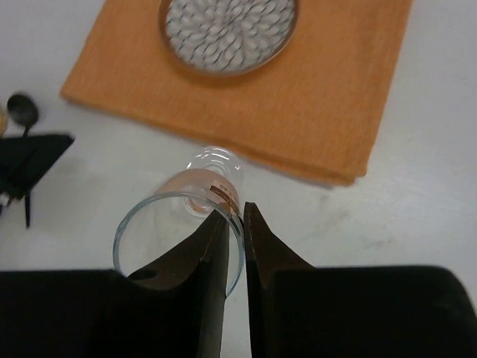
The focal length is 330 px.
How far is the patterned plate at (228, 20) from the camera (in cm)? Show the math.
Physical span ≈ 19.5 cm
Edges: (160, 19), (295, 19)
Span in pixels = 295 - 160 = 135 px
Depth = focal length · physical span / span in pixels = 330 · 19.5 / 135 = 47.7 cm
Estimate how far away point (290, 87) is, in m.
0.458
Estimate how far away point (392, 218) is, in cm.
41.7
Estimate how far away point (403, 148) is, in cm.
43.4
